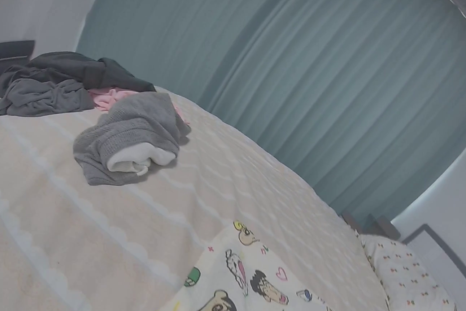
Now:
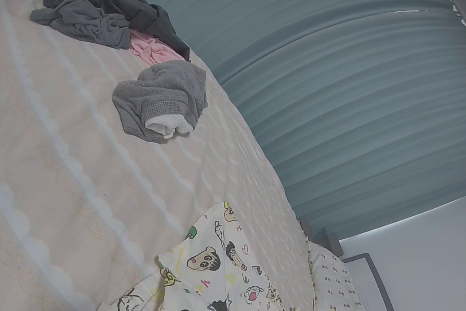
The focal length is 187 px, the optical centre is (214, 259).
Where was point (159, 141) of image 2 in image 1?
[134, 180]
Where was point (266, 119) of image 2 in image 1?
[269, 123]
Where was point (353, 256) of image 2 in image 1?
[412, 233]
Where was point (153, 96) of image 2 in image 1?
[104, 135]
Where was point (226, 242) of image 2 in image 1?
[250, 273]
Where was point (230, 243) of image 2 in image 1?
[256, 272]
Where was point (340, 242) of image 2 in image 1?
[392, 223]
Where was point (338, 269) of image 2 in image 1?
[402, 255]
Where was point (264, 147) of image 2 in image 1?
[276, 155]
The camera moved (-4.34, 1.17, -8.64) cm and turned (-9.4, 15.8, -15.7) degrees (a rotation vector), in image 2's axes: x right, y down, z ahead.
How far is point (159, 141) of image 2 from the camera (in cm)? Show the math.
Same point in image 1: (134, 180)
Lens distortion: too large to triangulate
Depth by eye ≈ 27.8 cm
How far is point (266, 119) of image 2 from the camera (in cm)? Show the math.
Same point in image 1: (269, 123)
Lens distortion: too large to triangulate
Depth by eye ≈ 116.0 cm
